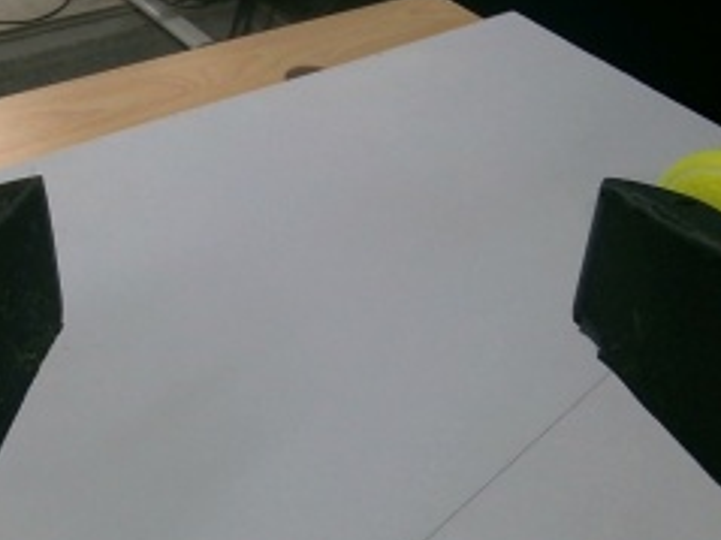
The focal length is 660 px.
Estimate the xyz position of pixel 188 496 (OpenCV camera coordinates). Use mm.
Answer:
(-69, 91, 255)

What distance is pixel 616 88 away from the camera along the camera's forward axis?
0.609 metres

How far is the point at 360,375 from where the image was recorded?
317 mm

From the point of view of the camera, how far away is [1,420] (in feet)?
0.260

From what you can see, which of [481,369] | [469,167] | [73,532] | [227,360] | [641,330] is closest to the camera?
[641,330]

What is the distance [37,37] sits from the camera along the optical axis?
5.665 feet

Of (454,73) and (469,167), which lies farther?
(454,73)

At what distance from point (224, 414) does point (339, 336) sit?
0.075 m

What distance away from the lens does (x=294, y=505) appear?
26.4cm

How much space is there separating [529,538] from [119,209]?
0.867 ft

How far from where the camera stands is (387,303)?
0.355 metres

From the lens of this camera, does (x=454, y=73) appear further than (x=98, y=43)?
No

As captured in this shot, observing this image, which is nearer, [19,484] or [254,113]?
[19,484]

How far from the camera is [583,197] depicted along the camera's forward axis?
47.1cm

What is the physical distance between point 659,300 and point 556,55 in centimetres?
59.3

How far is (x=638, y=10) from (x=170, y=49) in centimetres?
123.0

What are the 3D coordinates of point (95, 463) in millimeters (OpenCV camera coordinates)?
(-108, 79, 255)

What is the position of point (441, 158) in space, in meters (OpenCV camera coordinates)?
(0.055, -0.077, 0.465)

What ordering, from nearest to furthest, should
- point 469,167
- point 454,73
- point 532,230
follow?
point 532,230
point 469,167
point 454,73

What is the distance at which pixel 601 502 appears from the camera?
0.994 feet

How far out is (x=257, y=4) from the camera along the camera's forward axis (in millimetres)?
1962

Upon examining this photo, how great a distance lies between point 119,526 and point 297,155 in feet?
0.859

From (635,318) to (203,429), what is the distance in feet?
0.719
